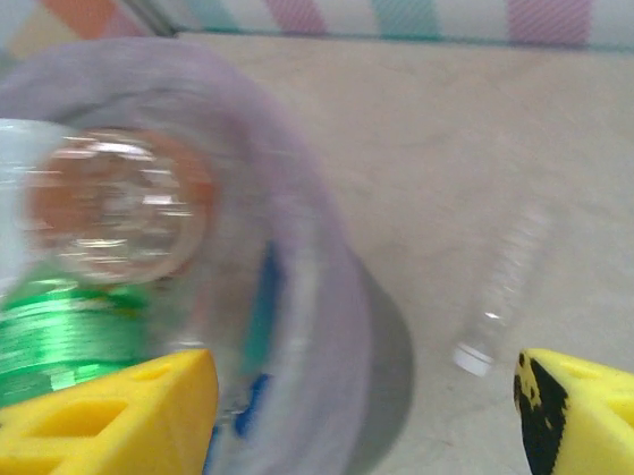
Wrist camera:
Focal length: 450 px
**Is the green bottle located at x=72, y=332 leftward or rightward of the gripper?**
Left for the green bottle located at x=72, y=332.

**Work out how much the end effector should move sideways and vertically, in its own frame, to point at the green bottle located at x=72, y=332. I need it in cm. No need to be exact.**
The gripper should go 12 cm to the left and 5 cm down.

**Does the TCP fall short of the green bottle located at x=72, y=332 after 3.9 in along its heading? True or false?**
false

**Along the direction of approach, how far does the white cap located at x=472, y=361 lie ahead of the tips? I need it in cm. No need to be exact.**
Around 20 cm to go.

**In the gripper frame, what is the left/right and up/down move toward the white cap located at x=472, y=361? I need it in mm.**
In gripper coordinates, pointing the fingers straight at the white cap located at x=472, y=361 calls for a shift of 92 mm to the right and 205 mm down.

